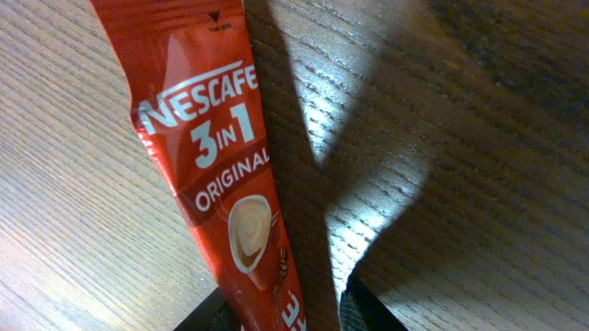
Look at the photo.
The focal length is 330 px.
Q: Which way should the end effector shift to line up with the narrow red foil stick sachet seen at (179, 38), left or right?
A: left
